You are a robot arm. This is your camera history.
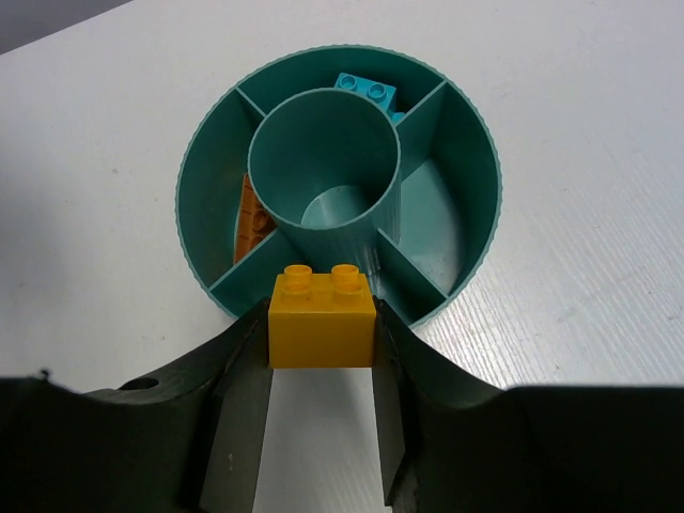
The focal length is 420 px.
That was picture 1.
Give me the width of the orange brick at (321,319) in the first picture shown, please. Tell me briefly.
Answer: Somewhere near 0.031 meters.
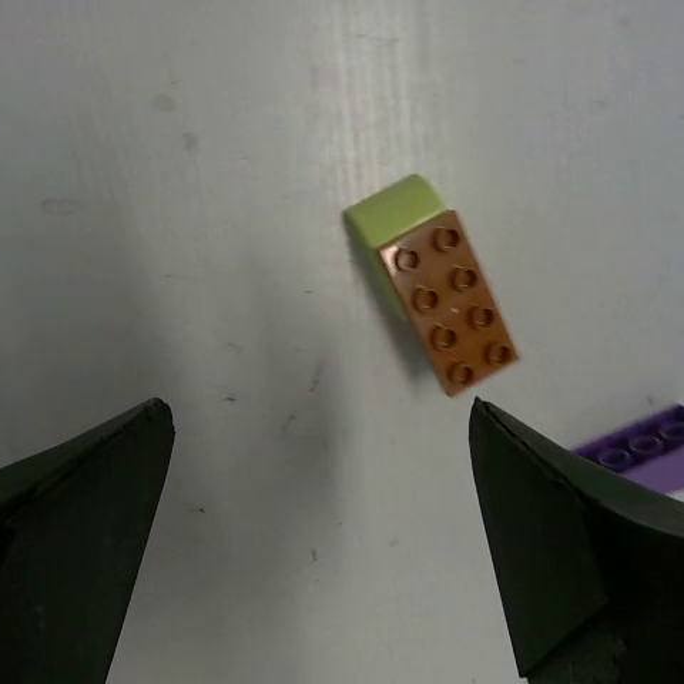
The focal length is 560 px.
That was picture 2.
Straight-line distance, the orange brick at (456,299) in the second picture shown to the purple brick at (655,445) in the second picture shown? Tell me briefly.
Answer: That's roughly 0.127 meters.
